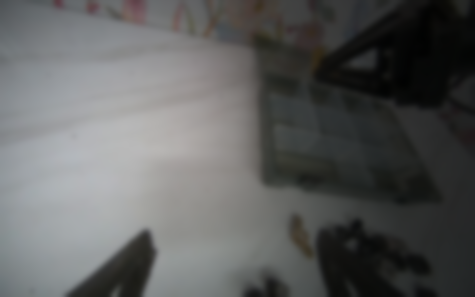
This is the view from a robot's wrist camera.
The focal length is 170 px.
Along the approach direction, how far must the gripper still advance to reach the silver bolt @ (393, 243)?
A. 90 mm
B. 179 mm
A. 90 mm
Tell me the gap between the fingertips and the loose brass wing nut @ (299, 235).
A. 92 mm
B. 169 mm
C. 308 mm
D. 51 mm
B. 169 mm
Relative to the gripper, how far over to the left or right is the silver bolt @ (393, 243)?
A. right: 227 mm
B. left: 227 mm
A. right: 227 mm
